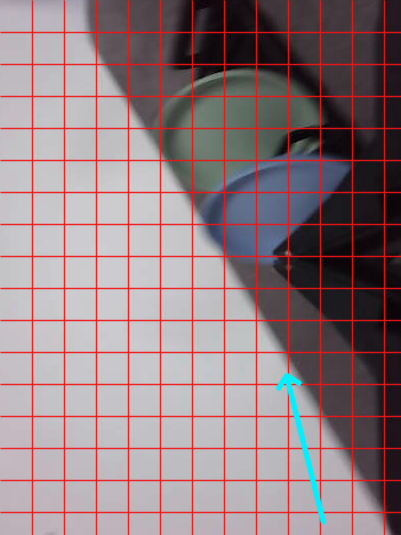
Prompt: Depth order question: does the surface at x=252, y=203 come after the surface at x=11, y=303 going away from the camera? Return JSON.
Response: {"estimate": false}

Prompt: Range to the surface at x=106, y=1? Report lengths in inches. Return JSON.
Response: {"estimate_in": 36.9}

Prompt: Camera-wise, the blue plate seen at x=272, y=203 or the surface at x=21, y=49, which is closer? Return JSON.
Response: {"estimate": "blue plate seen at x=272, y=203"}

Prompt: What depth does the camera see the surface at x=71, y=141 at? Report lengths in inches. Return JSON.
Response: {"estimate_in": 37.6}

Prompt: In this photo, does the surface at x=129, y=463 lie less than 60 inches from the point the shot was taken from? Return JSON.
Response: {"estimate": true}

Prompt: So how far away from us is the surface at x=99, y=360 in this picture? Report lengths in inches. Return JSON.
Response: {"estimate_in": 29.5}

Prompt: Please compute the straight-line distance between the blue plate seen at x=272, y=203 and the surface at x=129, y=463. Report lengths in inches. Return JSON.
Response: {"estimate_in": 17.4}

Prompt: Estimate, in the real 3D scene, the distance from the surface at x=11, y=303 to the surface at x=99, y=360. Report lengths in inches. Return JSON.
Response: {"estimate_in": 7.0}

